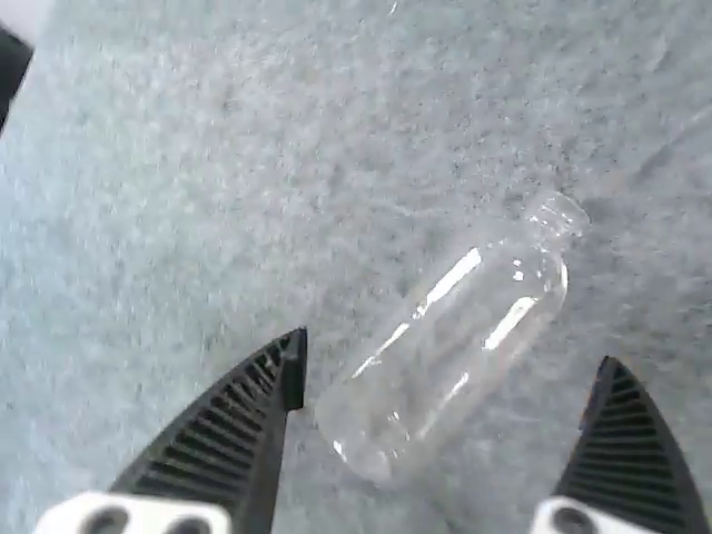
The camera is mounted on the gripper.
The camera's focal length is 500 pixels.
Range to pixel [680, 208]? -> 8.3 in.
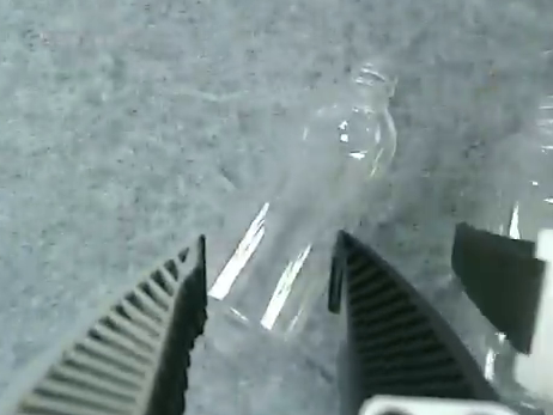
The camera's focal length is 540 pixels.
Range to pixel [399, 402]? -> 3.2 in.
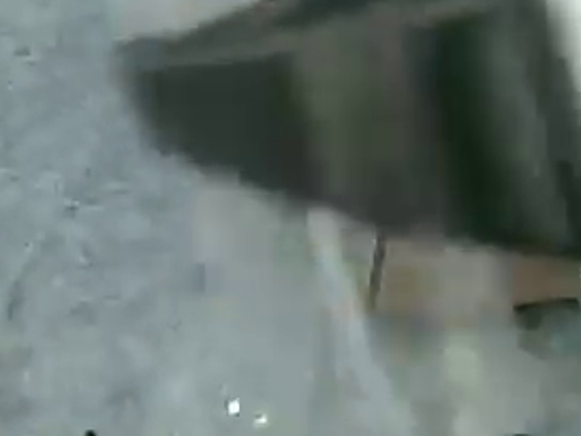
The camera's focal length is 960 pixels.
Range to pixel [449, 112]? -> 3.9 in.
